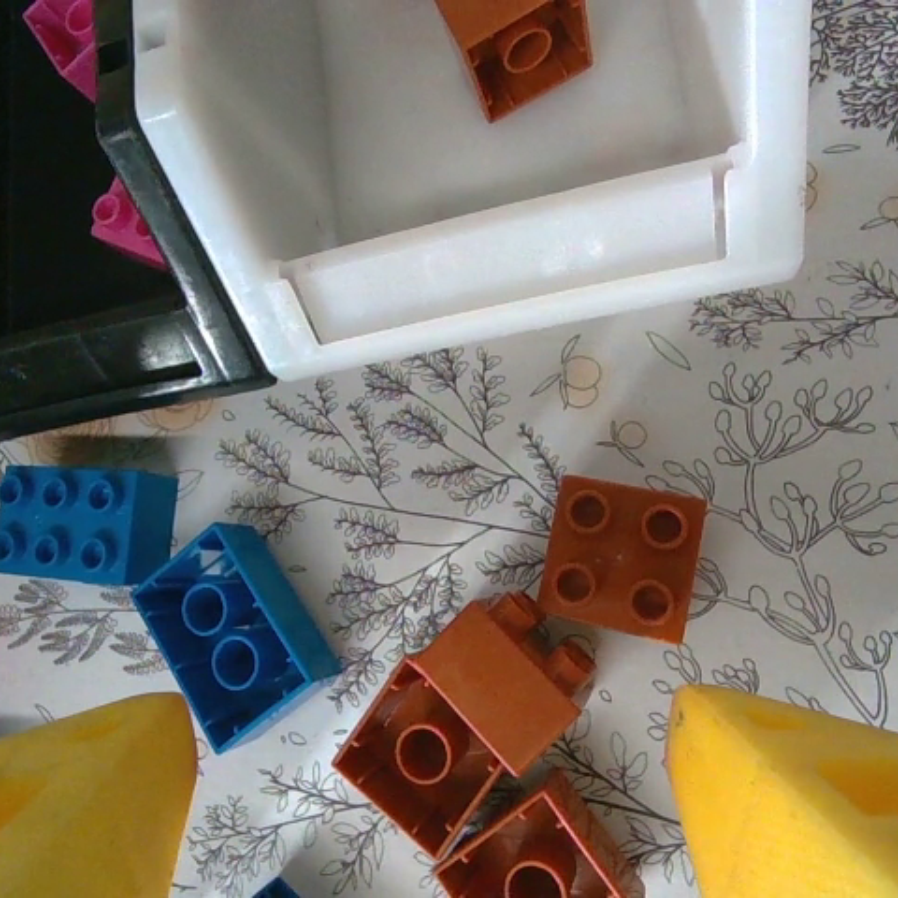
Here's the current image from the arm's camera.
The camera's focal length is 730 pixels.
If a tag for the gripper must sit beside it facing away from the orange-brown lego @ [623, 552], should it go on the gripper's right or left side? Answer: Left.
If a curtain were drawn across the photo starting from the left edge, would the white container @ [307, 167] be hidden before the centre is? Answer: Yes.
If you trim the photo inward from its left edge, which gets cut off first, the orange lego @ [474, 706] or the blue lego @ [90, 524]? Answer: The blue lego.
If the orange-brown lego @ [623, 552] were mistakenly moved to exactly where the blue lego @ [90, 524] is, would it shift to the left or right? Answer: Left.
To push the white container @ [307, 167] out of the shot without it ever being centred, should the camera turn right or left? Answer: Right.
